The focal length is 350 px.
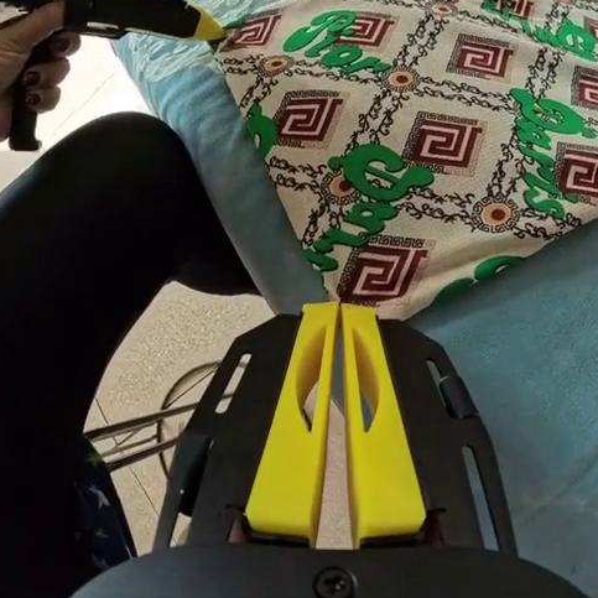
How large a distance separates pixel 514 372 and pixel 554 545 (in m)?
0.180

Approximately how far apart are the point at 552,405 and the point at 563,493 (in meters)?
0.080

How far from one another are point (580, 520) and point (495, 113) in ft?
1.177

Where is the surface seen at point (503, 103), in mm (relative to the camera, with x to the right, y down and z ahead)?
(173, -174, 241)

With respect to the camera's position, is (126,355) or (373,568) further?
(126,355)

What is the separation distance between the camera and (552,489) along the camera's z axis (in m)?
0.205

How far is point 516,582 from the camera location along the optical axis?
37 mm

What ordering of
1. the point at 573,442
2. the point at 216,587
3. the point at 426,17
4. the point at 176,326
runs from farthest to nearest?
the point at 176,326 > the point at 426,17 > the point at 573,442 > the point at 216,587

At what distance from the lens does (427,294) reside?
0.817 ft

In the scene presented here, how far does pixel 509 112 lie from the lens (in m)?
0.239

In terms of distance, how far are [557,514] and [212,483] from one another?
306mm

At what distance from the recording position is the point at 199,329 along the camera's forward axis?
3.688 ft

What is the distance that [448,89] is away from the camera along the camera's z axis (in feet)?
0.830

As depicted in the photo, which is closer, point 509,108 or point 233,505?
point 233,505

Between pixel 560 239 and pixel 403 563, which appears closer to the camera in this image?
pixel 403 563

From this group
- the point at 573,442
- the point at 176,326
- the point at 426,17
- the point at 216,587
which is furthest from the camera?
the point at 176,326

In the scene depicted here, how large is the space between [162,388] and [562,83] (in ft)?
4.226

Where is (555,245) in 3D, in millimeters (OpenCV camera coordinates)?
(205, -46, 229)

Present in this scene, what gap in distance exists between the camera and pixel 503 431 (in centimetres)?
22.6

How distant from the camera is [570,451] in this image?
201mm

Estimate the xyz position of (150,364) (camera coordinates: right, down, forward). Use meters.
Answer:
(-0.539, 0.229, 1.180)

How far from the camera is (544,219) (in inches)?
8.83

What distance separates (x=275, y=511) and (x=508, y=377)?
23.5 centimetres
